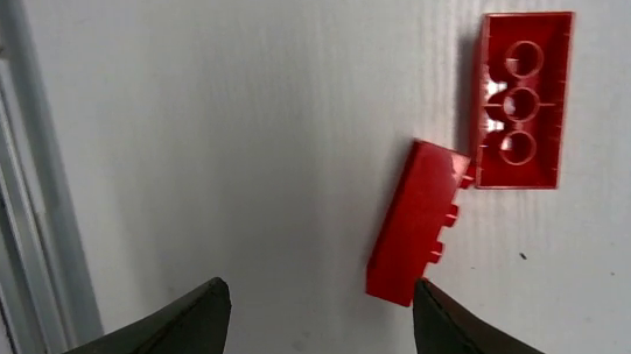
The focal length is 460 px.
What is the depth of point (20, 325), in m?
0.232
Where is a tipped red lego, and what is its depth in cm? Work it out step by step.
Position in the image: (414, 222)
Edges: (389, 301), (446, 148)
Size in the image = √((446 - 389)² + (301 - 148)²) = 163 px
True size ≈ 6.3 cm
Distance from the camera = focal length × true size / size in the image = 460 × 6.3 / 163 = 17.8 cm
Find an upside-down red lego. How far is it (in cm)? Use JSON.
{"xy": [524, 98], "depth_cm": 17.1}
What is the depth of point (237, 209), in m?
0.210
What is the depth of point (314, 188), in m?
0.205
